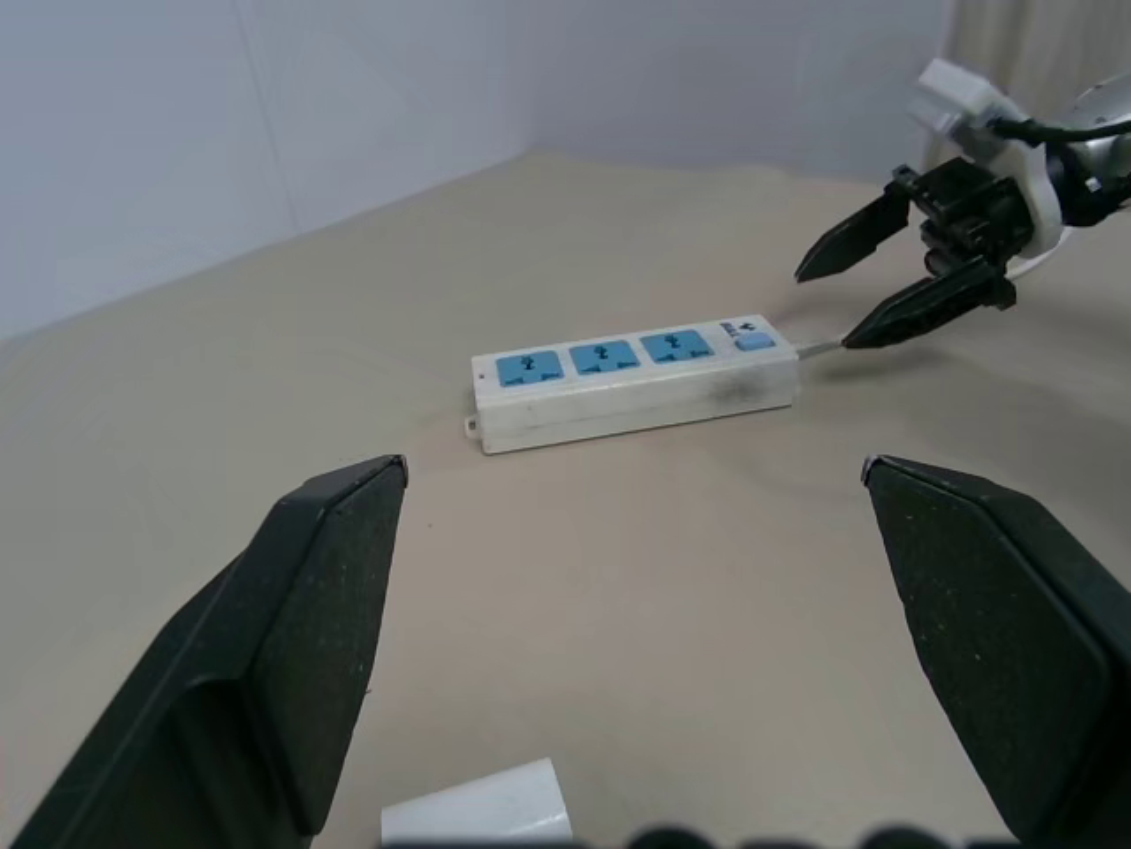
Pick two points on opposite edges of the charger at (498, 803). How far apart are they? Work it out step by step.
Real size ≈ 4.6 cm
Endpoints: (398, 803), (564, 803)
Apparent size = 564 − 398 = 166 px
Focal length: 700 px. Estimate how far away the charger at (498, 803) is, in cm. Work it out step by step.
Distance = focal length × real size / apparent size = 700 × 4.6 / 166 = 19.4 cm
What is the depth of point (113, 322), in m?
0.570
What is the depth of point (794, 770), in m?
0.208
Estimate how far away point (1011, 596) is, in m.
0.069
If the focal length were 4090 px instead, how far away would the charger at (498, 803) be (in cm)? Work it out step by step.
Distance = focal length × real size / apparent size = 4090 × 4.6 / 166 = 113.3 cm
